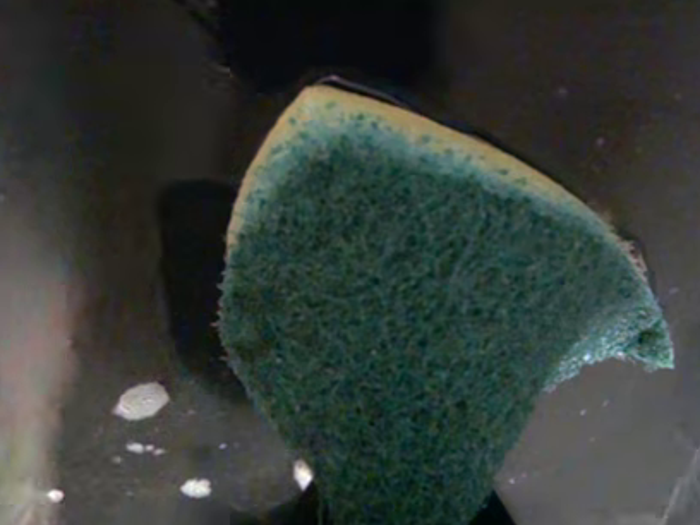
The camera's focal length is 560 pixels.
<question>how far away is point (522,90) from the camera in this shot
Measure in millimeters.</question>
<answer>77mm.</answer>
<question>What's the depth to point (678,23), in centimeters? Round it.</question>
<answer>7cm.</answer>
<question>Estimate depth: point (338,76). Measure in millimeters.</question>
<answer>75mm.</answer>
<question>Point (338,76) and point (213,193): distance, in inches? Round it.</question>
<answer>1in.</answer>
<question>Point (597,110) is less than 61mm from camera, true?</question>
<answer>Nope.</answer>
